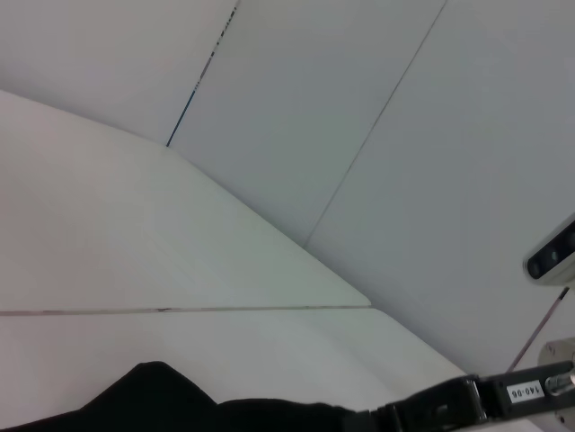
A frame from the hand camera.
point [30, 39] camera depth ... 91.1 cm
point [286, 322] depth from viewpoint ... 60.3 cm
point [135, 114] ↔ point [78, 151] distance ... 32.2 cm
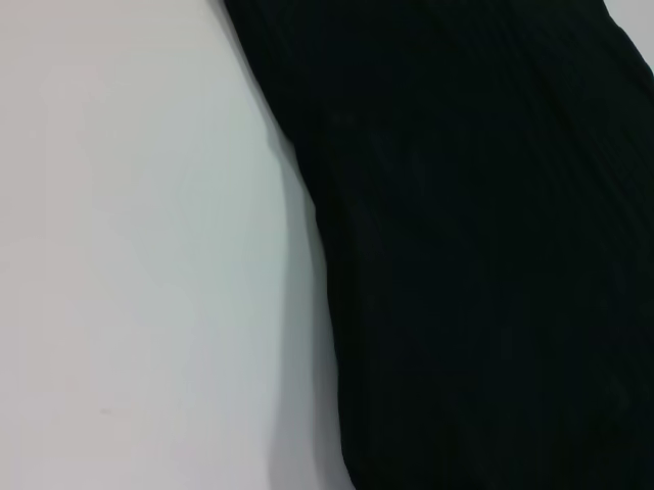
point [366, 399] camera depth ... 24.3 cm
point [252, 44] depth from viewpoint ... 32.2 cm
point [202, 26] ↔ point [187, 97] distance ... 5.6 cm
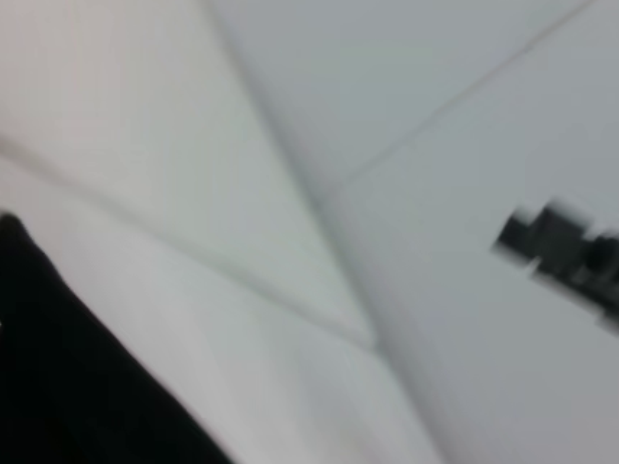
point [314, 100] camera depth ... 91.0 cm
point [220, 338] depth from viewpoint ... 45.1 cm
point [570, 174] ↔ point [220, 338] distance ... 43.4 cm
